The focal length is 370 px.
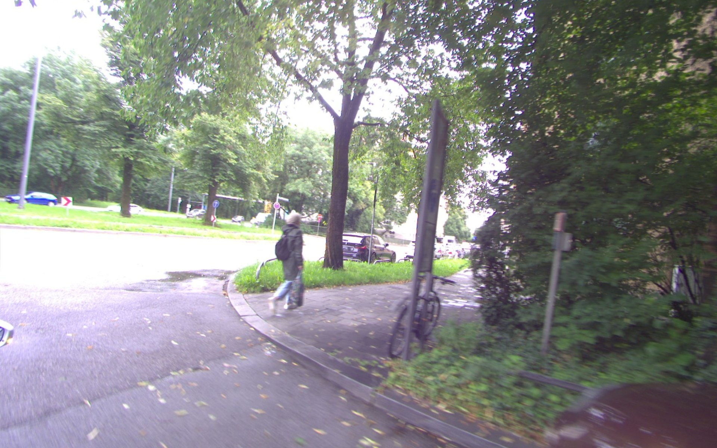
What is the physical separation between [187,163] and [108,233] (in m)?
23.8

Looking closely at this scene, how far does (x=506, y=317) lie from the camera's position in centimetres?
551

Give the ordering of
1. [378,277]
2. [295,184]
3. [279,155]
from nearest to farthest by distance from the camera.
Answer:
[378,277] → [279,155] → [295,184]

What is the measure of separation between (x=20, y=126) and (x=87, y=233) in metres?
47.2

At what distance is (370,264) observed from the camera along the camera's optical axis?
1381cm

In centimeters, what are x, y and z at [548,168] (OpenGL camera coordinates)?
(335, 112, -657)

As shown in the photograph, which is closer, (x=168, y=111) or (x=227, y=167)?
(x=168, y=111)

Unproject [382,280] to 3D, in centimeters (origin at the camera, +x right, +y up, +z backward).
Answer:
(67, -133, -1080)

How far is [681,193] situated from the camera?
13.8 feet

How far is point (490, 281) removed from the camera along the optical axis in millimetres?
5950

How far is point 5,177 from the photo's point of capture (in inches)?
1688

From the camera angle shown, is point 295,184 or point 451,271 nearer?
point 451,271

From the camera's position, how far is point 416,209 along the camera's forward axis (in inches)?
807

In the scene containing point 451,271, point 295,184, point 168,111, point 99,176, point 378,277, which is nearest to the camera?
point 168,111

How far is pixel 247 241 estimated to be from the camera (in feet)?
69.1

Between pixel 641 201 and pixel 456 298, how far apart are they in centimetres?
594

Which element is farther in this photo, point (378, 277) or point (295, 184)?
point (295, 184)

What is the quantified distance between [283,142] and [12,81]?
49331 millimetres

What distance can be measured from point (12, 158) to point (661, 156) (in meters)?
65.3

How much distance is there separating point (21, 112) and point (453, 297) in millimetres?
51346

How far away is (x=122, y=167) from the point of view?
30.7m

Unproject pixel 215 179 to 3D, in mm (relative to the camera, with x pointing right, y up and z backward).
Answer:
(-12061, 4344, -30644)

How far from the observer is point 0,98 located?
131 ft
